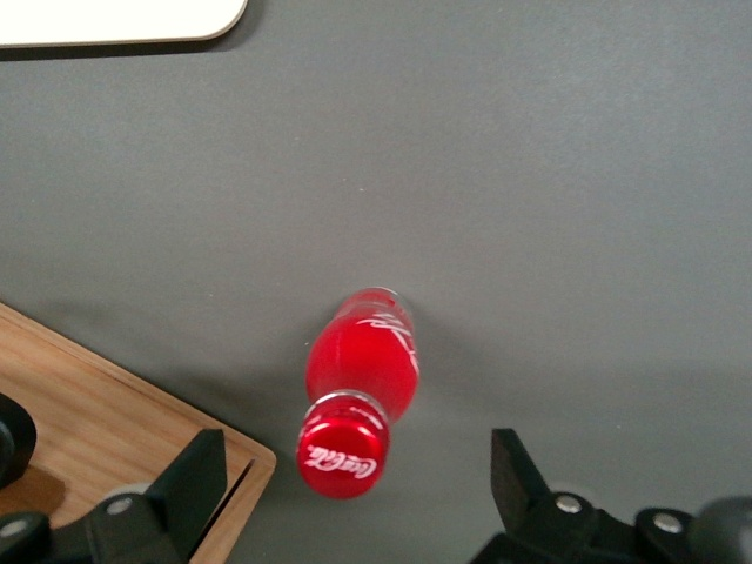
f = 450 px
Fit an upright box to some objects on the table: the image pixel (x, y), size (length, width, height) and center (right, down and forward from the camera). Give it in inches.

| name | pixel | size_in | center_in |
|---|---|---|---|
| red Coca-Cola bottle | [362, 370] | [1.9, 1.7, 6.7] | [-0.2, 1.3, 9.0] |

